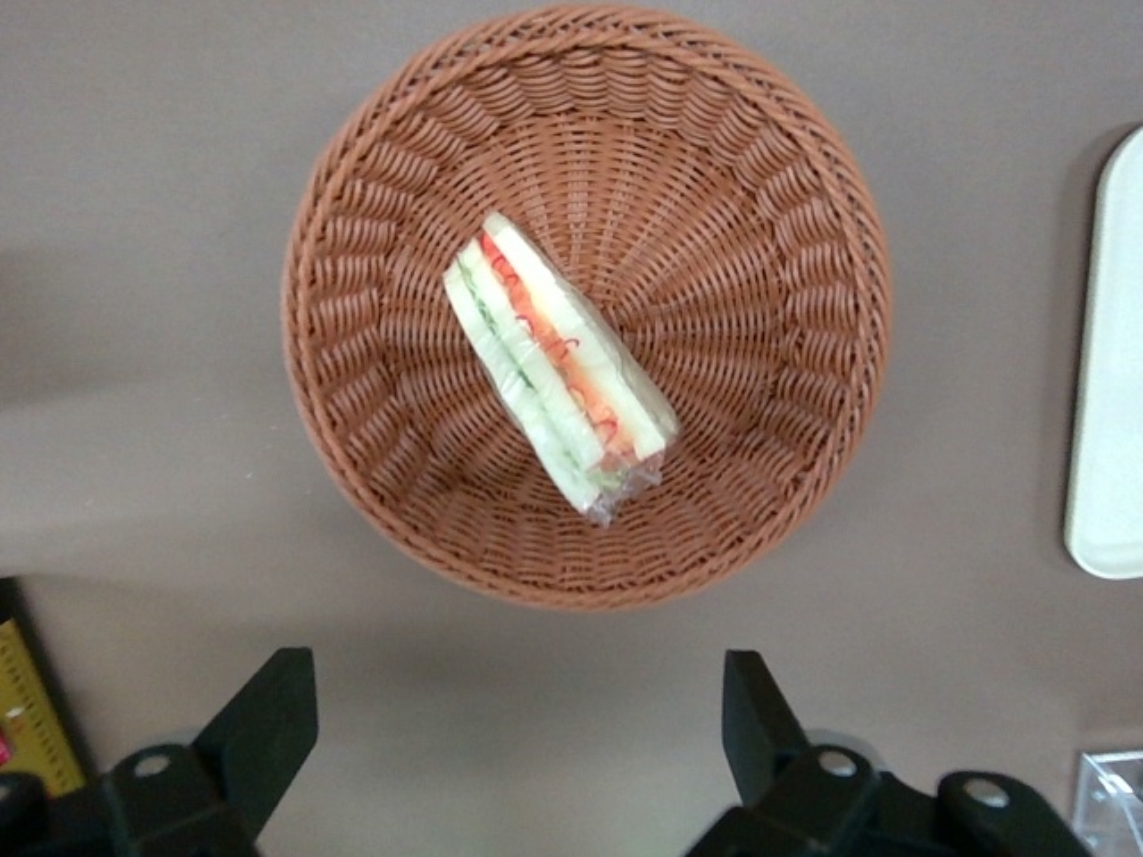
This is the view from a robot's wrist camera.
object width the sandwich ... 56 millimeters
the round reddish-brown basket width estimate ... 289 millimeters
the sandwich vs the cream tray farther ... the cream tray
